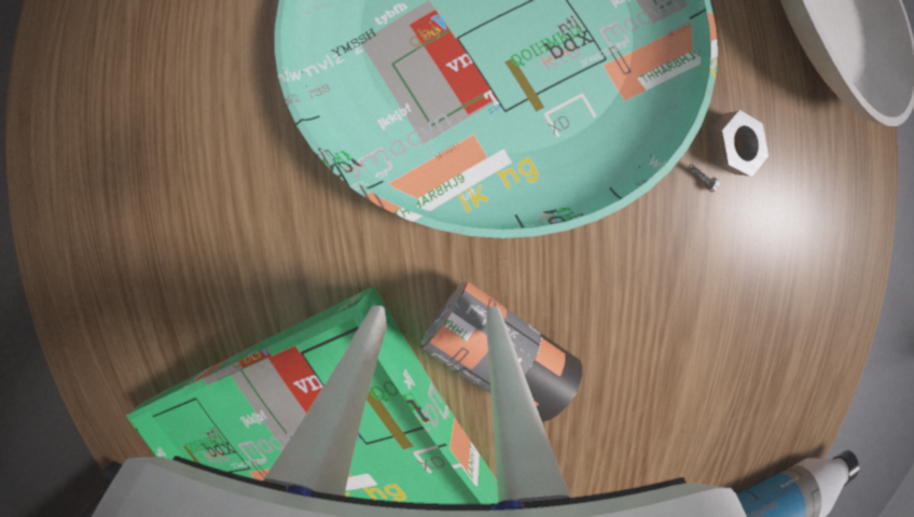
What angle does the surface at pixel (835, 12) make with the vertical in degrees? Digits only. 90
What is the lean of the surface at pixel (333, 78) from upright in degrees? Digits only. 64
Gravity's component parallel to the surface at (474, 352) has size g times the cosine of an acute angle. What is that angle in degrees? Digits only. 86
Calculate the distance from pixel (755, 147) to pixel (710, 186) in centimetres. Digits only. 3.1
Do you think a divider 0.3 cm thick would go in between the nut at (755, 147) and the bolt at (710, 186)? yep
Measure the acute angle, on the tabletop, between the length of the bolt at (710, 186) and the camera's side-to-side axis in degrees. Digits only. 28
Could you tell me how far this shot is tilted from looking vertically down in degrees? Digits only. 15
